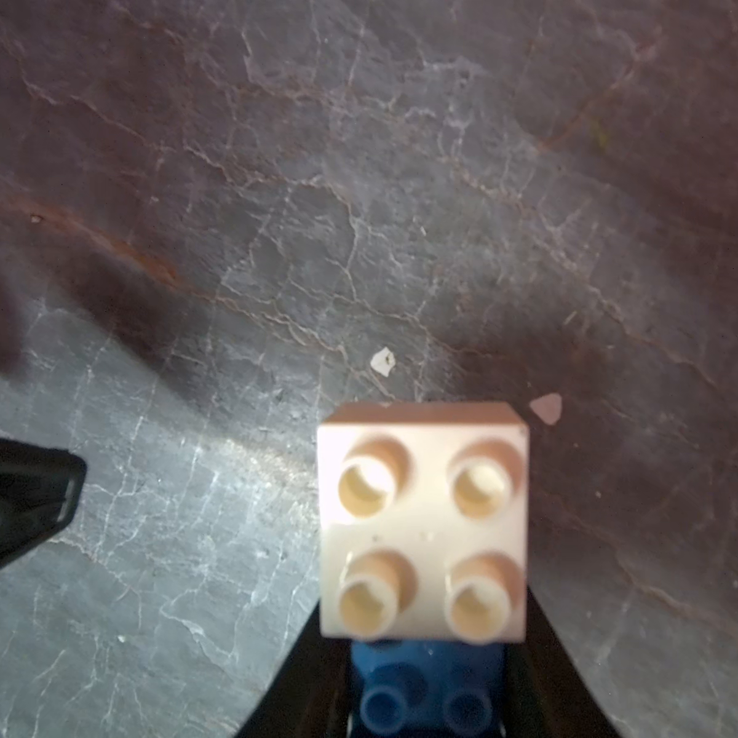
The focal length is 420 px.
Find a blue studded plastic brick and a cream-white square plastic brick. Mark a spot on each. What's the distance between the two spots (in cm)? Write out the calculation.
Blue studded plastic brick: pixel (430, 685), depth ≈ 6.7 cm
Cream-white square plastic brick: pixel (421, 470), depth ≈ 6.2 cm
Gap in the image plane ≈ 3.4 cm
Depth gap = 6.7 - 6.2 = 0.5 cm
Straight-line distance = sqrt(gap in the image plane^2 + depth gap^2) = sqrt(3.4^2 + 0.5^2) = 3.4 cm
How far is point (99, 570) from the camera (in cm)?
12.6
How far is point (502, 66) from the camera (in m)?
0.11
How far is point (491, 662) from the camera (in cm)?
6.8
